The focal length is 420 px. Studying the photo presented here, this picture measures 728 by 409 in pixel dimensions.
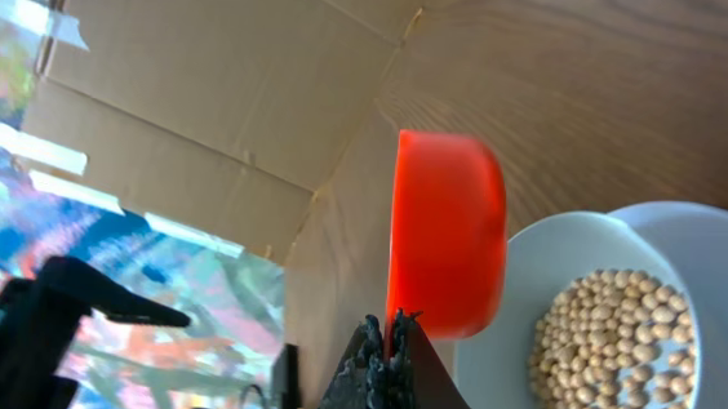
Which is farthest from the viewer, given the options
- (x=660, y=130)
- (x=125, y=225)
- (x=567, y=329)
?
(x=125, y=225)

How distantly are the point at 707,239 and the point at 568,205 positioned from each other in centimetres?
13.0

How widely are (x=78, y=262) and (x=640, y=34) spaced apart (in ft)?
1.383

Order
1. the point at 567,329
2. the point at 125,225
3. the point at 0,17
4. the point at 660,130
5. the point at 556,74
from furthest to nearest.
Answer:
1. the point at 125,225
2. the point at 0,17
3. the point at 556,74
4. the point at 660,130
5. the point at 567,329

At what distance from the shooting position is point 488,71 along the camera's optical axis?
49.8cm

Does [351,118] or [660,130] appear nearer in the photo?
[660,130]

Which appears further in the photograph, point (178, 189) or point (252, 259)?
point (252, 259)

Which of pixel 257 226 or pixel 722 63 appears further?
pixel 257 226

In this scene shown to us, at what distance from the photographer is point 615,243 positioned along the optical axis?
184mm

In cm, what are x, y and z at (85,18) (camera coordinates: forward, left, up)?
(78.4, 51.6, 34.5)

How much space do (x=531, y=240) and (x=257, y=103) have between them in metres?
0.773

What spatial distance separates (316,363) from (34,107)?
755 mm

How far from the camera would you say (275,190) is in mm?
973

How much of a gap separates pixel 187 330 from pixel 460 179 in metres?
1.172

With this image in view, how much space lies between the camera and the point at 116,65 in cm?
82.2

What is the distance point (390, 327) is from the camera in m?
0.093

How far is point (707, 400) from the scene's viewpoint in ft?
0.440

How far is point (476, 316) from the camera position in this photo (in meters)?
0.109

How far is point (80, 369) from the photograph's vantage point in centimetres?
111.9

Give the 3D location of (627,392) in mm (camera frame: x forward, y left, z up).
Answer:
(175, -113, -81)

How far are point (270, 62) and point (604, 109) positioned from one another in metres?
0.692

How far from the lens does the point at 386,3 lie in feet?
2.743

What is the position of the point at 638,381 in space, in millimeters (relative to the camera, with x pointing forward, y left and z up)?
(173, -117, -75)
